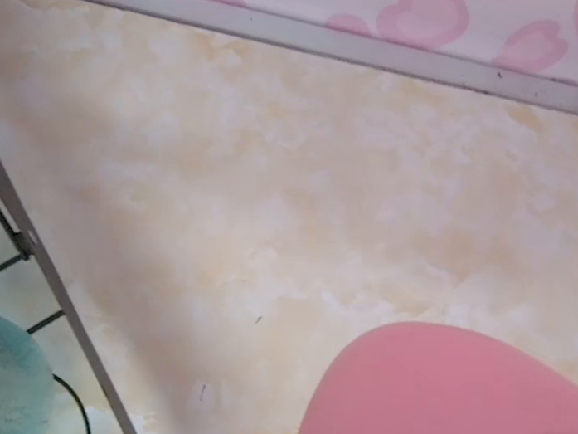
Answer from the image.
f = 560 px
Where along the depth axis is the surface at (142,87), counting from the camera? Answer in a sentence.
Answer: The surface at (142,87) lies at roughly 14.0 in from the camera.
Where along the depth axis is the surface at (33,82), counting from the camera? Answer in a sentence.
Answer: The surface at (33,82) lies at roughly 13.8 in from the camera.
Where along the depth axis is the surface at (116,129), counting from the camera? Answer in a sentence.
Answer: The surface at (116,129) lies at roughly 13.5 in from the camera.
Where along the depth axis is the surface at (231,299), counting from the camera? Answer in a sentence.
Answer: The surface at (231,299) lies at roughly 12.3 in from the camera.
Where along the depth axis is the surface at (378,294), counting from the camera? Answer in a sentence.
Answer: The surface at (378,294) lies at roughly 12.7 in from the camera.
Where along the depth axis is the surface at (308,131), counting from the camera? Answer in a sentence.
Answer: The surface at (308,131) lies at roughly 14.0 in from the camera.
